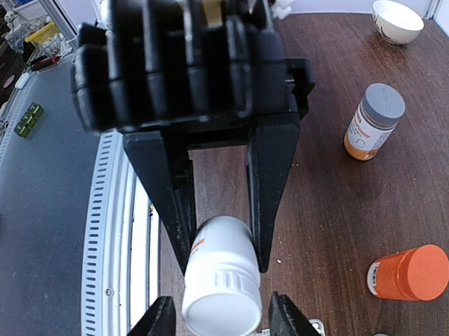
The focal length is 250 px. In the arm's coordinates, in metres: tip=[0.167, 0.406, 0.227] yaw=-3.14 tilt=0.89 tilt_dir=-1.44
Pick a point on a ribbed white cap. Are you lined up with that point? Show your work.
Ribbed white cap: at (221, 305)
Going straight down, the gripper lands at: (221, 307)
Error right in the picture: about 0.003 m
Error up in the picture: about 0.002 m
Picture right, in the arm's axes = (cos(yaw), sin(yaw)) = (cos(-3.14), sin(-3.14)) = (-1.000, -0.002)
Picture up, in the arm's axes = (-sin(yaw), cos(yaw)) = (0.002, -1.000)
Move = error right * picture right + error up * picture up = 0.003 * (-1.000, -0.002) + 0.002 * (0.002, -1.000) = (-0.003, -0.002) m
New position = tip + move = (0.167, 0.406) + (-0.003, -0.002) = (0.164, 0.404) m
Length of the move = sqrt((-0.003)^2 + (-0.002)^2) = 0.004 m
Lined up (within 0.02 m)? 0.004 < 0.02, so yes
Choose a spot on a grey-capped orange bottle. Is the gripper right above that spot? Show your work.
Grey-capped orange bottle: at (374, 122)
Going straight down, the gripper lands at: (221, 307)
Error right in the picture: about 0.159 m
Error up in the picture: about 0.166 m
Picture right, in the arm's axes = (cos(yaw), sin(yaw)) = (cos(-3.14), sin(-3.14)) = (-1.000, -0.002)
Picture up, in the arm's axes = (-sin(yaw), cos(yaw)) = (0.002, -1.000)
Move = error right * picture right + error up * picture up = 0.159 * (-1.000, -0.002) + 0.166 * (0.002, -1.000) = (-0.159, -0.166) m
New position = tip + move = (0.167, 0.406) + (-0.159, -0.166) = (0.008, 0.240) m
Length of the move = sqrt((-0.159)^2 + (-0.166)^2) = 0.230 m
Lined up (within 0.02 m)? 0.230 >= 0.02, so no
